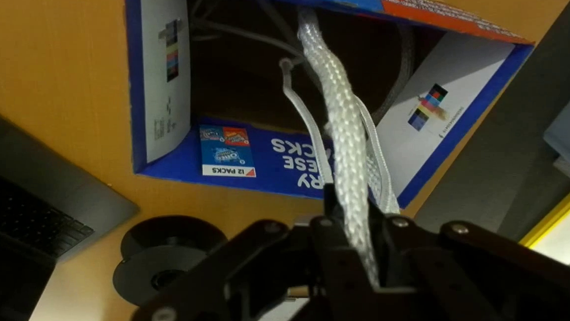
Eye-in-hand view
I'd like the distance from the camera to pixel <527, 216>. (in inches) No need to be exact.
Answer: 102 in
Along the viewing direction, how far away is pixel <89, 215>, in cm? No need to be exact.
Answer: 59 cm
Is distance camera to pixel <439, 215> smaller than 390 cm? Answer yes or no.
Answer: yes
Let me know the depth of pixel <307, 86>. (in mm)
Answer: 461 mm
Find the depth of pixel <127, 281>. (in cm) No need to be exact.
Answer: 61 cm
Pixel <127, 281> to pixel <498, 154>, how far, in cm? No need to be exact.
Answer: 217 cm
